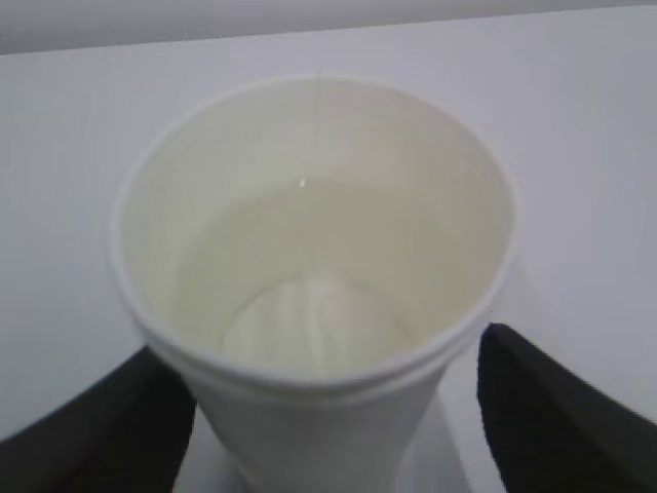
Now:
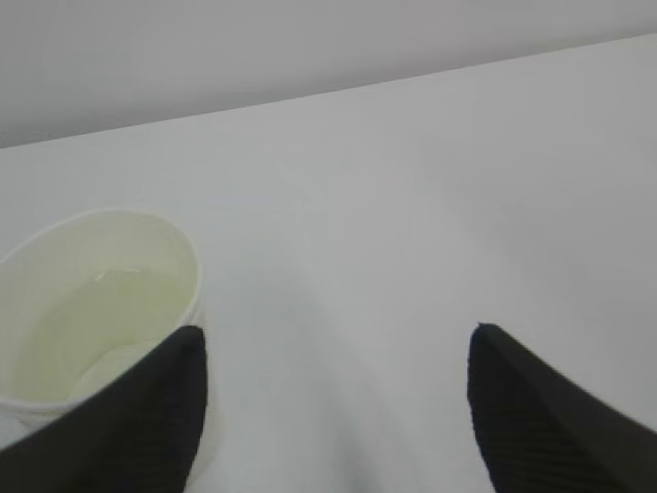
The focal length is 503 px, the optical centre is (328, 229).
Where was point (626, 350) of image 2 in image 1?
out of view
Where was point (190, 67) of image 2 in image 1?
out of view
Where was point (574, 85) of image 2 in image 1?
out of view
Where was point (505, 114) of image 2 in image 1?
out of view
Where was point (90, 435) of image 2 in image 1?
on the gripper
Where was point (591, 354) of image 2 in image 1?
out of view
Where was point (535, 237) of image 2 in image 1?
out of view
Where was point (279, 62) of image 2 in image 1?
out of view
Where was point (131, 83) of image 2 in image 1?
out of view
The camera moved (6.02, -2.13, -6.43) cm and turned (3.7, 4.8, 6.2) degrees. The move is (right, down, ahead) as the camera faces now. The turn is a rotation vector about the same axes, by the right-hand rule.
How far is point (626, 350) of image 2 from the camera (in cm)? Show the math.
Match in image 1: out of view, so can't triangulate
Estimated depth ≈ 23.1 cm
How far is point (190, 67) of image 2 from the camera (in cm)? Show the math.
Match in image 1: out of view, so can't triangulate
Estimated depth ≈ 41.0 cm
